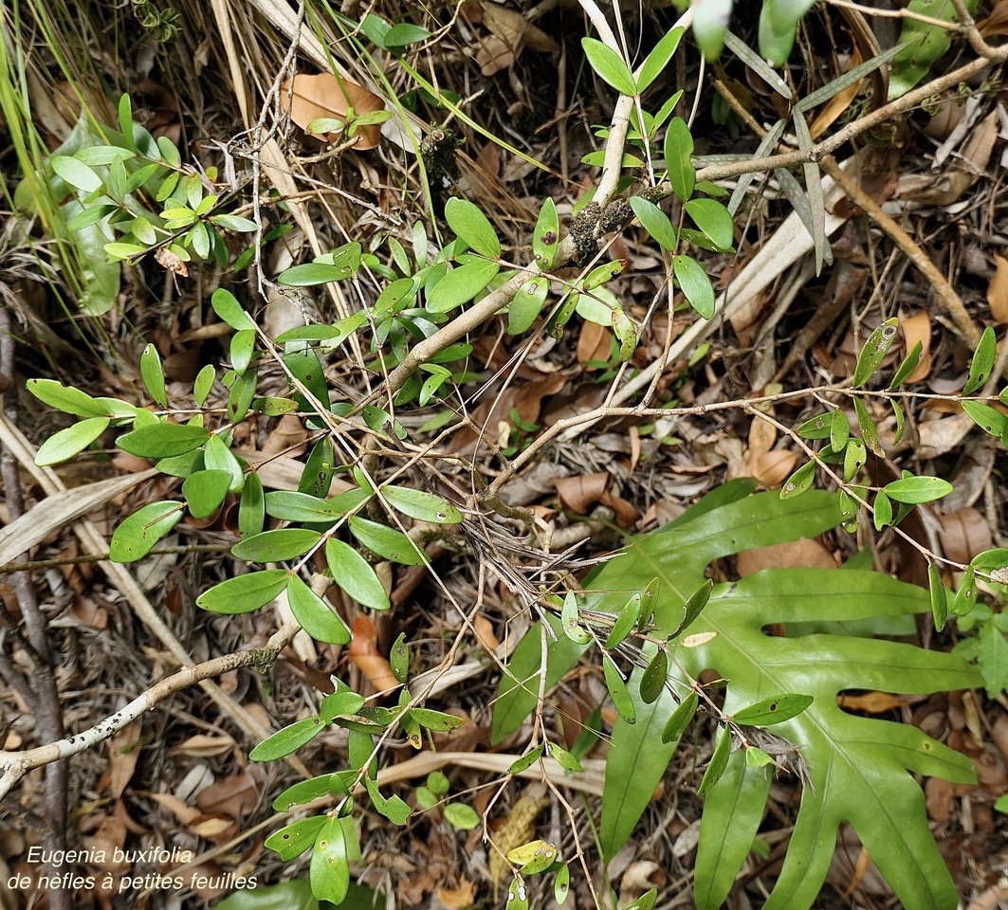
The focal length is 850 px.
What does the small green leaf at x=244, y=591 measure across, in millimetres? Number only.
12
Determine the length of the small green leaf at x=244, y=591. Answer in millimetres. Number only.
31
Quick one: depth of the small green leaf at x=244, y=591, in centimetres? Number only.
27.2
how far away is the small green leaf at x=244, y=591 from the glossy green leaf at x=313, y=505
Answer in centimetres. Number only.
3.7
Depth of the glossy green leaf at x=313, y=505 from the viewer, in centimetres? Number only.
29.0
